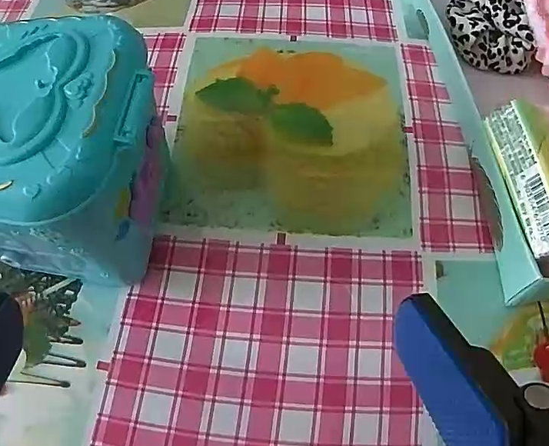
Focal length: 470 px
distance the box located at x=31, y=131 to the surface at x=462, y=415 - 12.6cm
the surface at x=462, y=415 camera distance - 8.2cm
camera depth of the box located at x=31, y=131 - 11.7cm
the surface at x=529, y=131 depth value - 16.1cm
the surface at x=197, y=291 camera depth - 18.9cm
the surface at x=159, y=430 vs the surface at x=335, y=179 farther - The surface at x=335, y=179
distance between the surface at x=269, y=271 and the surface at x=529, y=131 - 11.8cm
